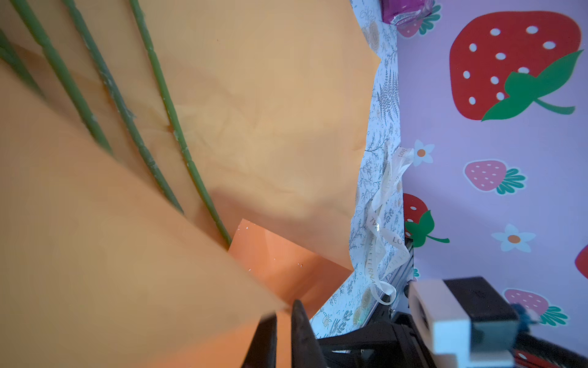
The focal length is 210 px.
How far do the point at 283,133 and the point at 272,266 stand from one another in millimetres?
130

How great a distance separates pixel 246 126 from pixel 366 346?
0.697 feet

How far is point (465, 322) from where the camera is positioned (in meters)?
0.12

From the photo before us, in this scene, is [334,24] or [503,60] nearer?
[334,24]

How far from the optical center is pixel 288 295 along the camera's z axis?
226 mm

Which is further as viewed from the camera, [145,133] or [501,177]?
[501,177]

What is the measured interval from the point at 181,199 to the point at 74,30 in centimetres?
10.3

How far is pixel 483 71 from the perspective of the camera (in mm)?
402

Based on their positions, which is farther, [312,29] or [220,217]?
[312,29]

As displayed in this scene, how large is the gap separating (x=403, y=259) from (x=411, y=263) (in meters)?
0.27

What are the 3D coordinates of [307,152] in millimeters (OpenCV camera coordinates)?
(27, -45, 253)

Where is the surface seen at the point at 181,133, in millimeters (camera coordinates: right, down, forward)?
(-77, -41, 151)

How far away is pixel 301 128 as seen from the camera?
9.60 inches

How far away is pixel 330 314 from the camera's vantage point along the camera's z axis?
0.31m

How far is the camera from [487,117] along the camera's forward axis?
1.370 ft

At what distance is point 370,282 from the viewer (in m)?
0.41

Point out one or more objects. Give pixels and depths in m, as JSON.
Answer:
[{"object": "cream ribbon", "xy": [378, 220], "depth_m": 0.368}, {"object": "green stems", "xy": [121, 105], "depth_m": 0.125}]

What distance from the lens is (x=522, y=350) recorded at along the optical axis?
0.12 meters
